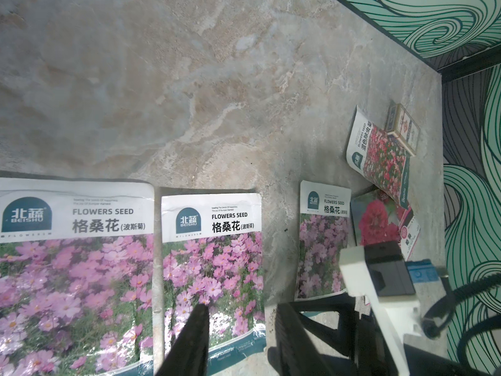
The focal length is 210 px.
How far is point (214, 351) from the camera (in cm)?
22.0
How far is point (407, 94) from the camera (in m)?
0.448
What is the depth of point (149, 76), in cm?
20.2
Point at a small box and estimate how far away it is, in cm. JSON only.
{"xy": [403, 128], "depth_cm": 39.9}
